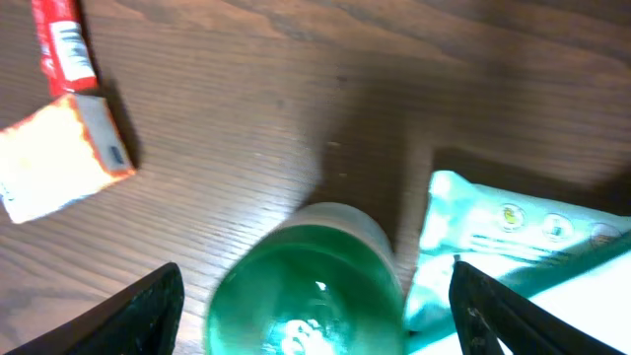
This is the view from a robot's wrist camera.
Q1. How far into the scene is the green cap at column 307, row 286, counting from the camera?
A1. 9.4cm

Q2. What's the depth of the spot at pixel column 192, row 118 in this frame?
A2. 19.2cm

Q3. Work out how far the spot at pixel column 153, row 198 is from the camera's viewpoint.
A3. 20.1cm

Q4. Where along the depth axis is the spot at pixel column 342, row 144, counting from the camera?
A4. 17.7cm

Q5. Who is nearer to the camera, the spot at pixel column 195, row 93 or the spot at pixel column 106, row 326?
A5. The spot at pixel column 106, row 326

Q6. Range to the spot at pixel column 507, row 29?
A6. 15.9cm

